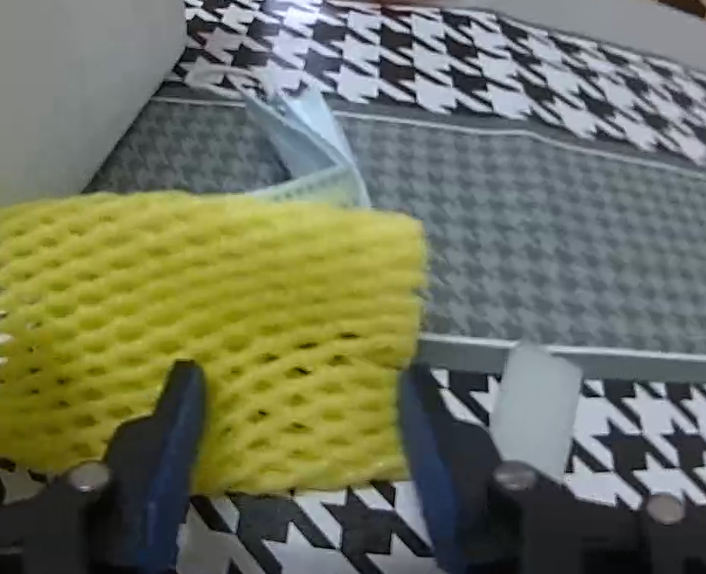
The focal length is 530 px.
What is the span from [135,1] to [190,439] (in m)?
0.17

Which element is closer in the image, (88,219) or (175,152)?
(88,219)

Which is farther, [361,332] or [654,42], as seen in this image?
[654,42]

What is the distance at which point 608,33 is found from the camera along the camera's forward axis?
11.99 inches

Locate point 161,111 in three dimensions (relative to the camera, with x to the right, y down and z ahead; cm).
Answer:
(-8.2, -7.5, 20.7)

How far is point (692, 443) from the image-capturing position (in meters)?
0.13

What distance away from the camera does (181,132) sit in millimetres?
198

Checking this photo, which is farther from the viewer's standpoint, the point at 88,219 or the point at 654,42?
the point at 654,42

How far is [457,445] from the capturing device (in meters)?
0.09

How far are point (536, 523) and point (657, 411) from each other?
0.316 feet

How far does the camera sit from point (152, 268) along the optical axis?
0.12 meters

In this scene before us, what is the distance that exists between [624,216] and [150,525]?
195 millimetres

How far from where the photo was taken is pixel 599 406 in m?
0.14

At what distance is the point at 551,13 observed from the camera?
1.015 ft

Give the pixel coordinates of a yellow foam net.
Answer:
(206, 319)

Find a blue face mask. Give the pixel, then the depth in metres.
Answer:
(309, 147), 0.177 metres

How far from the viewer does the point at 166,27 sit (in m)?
0.20

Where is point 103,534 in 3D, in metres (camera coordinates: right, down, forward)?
(-0.037, 0.039, 0.068)

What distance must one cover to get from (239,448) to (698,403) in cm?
14.1
